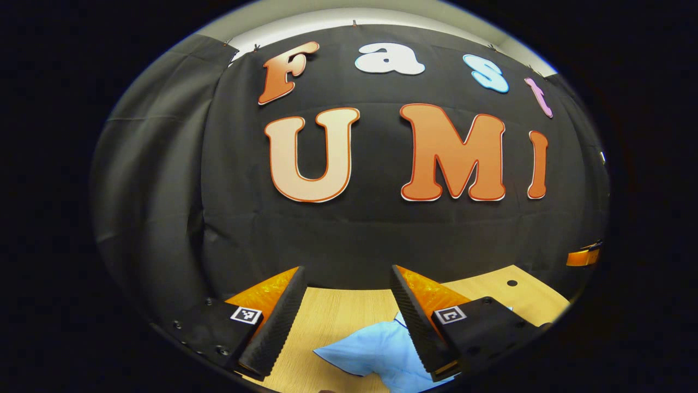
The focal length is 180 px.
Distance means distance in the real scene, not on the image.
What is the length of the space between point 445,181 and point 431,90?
324mm

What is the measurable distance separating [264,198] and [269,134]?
0.265 m

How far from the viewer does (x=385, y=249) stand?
53.0 cm

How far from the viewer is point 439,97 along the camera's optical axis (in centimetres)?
39.0

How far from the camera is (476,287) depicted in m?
0.467

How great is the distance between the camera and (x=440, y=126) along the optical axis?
397 mm

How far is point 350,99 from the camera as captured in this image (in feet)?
1.499

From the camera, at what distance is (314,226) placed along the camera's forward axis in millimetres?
551

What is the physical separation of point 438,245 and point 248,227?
2.218 ft

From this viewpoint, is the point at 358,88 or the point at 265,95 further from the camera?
the point at 265,95

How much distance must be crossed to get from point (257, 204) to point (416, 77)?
2.428ft

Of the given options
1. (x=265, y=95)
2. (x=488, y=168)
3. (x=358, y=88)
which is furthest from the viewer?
(x=265, y=95)

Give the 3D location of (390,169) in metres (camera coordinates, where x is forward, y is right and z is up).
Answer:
(0.469, 0.115, 0.097)

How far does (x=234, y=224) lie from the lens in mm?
546

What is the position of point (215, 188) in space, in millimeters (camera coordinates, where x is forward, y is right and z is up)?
(508, -495, 51)

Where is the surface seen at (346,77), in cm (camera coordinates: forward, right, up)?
(44.5, -0.7, 46.1)

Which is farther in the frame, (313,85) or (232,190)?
(232,190)

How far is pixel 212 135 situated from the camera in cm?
48.1

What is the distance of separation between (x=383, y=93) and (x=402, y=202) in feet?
1.256

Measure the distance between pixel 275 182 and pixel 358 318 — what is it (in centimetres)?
58.1

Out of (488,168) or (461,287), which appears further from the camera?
(461,287)

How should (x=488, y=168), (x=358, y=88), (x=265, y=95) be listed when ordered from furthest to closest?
1. (x=265, y=95)
2. (x=358, y=88)
3. (x=488, y=168)

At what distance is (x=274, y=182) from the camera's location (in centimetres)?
56.0
